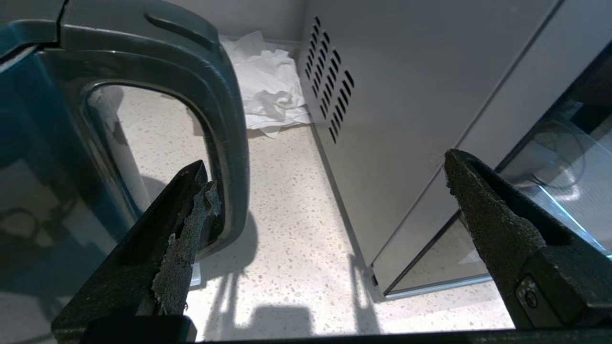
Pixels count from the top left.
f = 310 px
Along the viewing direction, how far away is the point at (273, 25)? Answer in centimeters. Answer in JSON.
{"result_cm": 46}

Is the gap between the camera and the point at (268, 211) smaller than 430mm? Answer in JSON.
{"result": true}

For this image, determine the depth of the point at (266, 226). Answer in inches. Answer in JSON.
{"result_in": 12}

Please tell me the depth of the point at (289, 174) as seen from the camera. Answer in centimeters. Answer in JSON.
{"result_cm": 36}

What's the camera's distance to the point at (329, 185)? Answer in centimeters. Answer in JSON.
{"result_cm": 36}

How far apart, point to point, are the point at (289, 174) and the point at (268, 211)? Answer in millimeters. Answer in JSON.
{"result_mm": 58}

